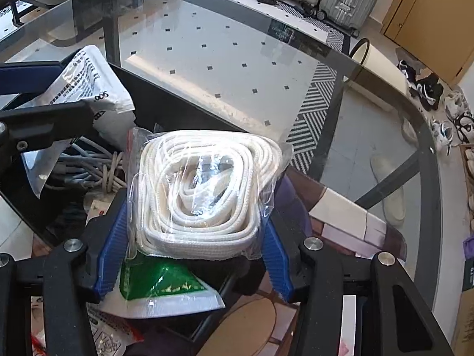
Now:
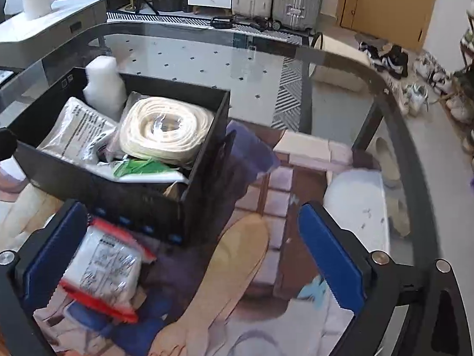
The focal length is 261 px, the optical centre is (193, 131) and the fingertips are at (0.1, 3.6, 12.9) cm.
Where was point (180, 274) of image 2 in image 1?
[170, 352]
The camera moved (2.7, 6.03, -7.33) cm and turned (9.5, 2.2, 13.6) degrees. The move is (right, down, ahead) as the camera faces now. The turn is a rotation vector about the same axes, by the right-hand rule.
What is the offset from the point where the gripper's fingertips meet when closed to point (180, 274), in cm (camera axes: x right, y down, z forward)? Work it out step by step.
Same point in image 1: (170, 352)
Lens distortion: too large to triangulate
Depth by eye ~ 17.5 cm
Right of the camera ~ -1.0 cm
Down from the camera ~ 10.8 cm
From the fingertips = (right, down, depth) - fingertips = (-1.0, 10.8, 17.5) - (0.1, 3.6, 12.9) = (-1.1, 7.2, 4.6) cm
If I closed now, would that point be between the fingertips? no
